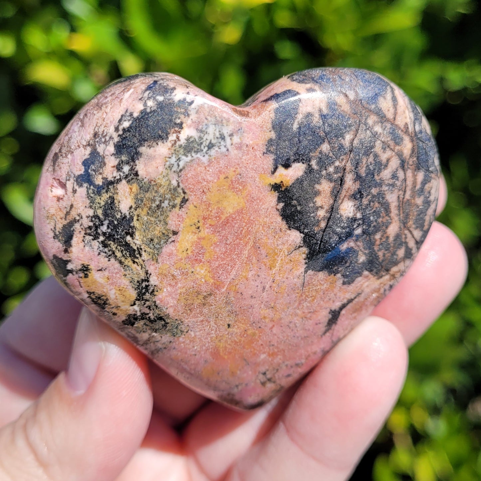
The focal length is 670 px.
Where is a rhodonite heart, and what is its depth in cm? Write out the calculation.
Location: (237, 218)
Edges: (41, 247), (436, 189)
Span in the image = √((436 - 41)² + (247 - 189)²) = 399 px
Physical span ≈ 7.1 cm
Distance from the camera = focal length · physical span / span in the image = 670 · 7.1 / 399 = 11.9 cm
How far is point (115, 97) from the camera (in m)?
0.114
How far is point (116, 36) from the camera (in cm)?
14.5
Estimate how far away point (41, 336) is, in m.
0.159
